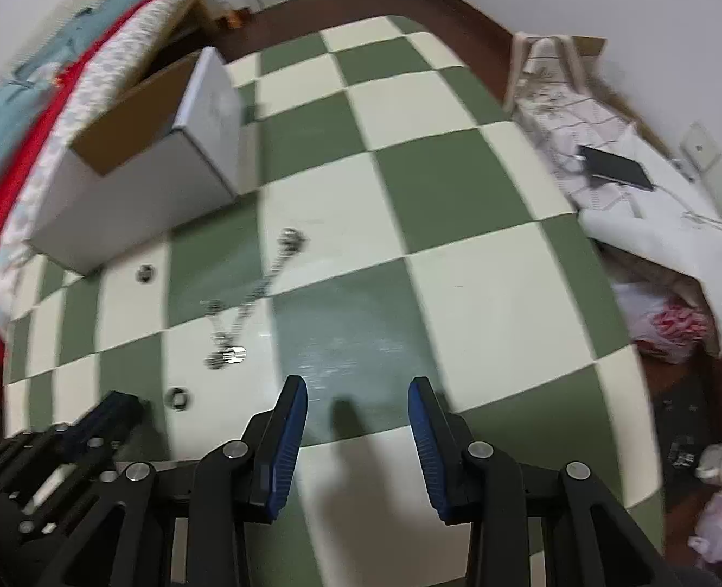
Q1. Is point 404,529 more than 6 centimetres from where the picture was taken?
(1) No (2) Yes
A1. 2

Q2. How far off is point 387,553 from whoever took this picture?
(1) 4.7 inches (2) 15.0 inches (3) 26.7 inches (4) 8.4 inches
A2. 1

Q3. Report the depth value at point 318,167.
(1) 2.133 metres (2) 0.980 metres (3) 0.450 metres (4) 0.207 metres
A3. 4

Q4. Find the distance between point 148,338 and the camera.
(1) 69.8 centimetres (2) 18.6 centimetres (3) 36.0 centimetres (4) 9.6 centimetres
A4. 2

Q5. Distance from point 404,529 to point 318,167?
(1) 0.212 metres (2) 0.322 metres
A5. 1

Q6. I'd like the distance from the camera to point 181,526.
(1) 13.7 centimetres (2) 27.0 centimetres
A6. 1

